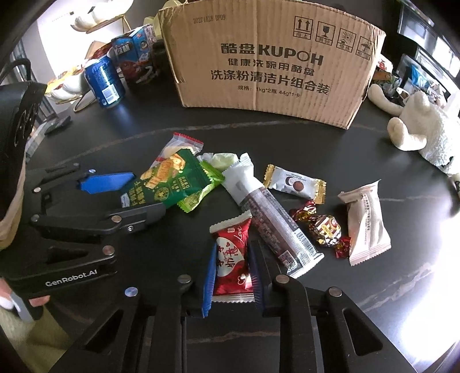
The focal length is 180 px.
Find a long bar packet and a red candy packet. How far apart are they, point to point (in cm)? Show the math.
Long bar packet: pixel (273, 217), depth ~ 12.6 cm
Red candy packet: pixel (231, 258), depth ~ 11.0 cm
Difference in the image plane ~ 3.9 cm
Depth difference = 12.6 - 11.0 = 1.6 cm
Total distance = sqrt(difference in the image plane**2 + depth difference**2) = sqrt(3.9**2 + 1.6**2) = 4.2 cm
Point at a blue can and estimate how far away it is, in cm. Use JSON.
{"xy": [105, 81], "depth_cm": 21.4}
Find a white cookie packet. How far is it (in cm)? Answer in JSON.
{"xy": [296, 183], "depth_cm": 14.6}
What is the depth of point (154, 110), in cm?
23.1
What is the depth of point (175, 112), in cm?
22.2
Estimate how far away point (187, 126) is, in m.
0.20
